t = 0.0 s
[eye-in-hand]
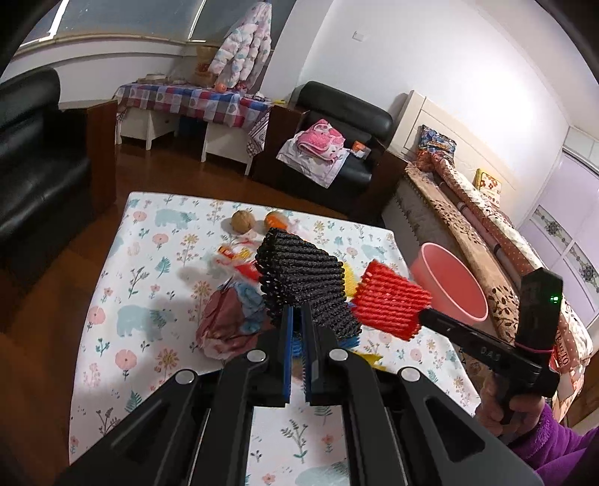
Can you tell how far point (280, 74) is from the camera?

1497 millimeters

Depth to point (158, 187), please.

1150 millimeters

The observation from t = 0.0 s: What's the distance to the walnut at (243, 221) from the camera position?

322 millimeters

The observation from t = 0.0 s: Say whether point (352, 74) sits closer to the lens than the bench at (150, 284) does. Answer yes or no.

no

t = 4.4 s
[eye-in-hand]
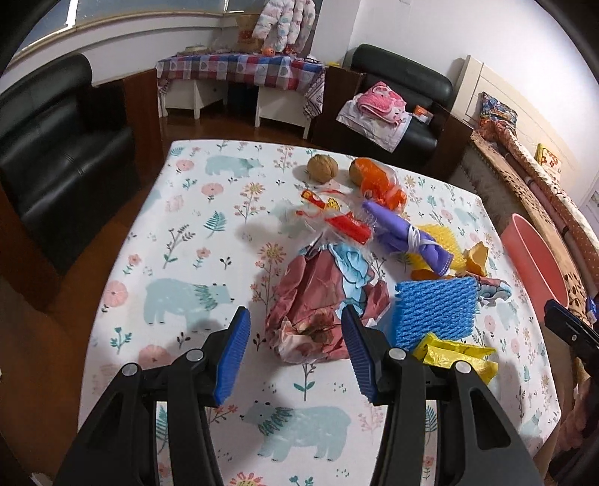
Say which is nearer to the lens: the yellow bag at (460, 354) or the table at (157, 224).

the yellow bag

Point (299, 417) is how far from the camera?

113 millimeters

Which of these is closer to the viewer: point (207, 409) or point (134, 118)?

point (207, 409)

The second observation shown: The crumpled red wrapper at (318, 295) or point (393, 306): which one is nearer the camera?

the crumpled red wrapper at (318, 295)

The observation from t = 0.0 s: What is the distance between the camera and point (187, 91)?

1119 millimeters

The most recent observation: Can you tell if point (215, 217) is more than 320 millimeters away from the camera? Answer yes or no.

no

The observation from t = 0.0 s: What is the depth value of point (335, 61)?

1441 millimeters

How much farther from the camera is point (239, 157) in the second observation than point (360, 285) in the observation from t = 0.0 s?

36 millimeters

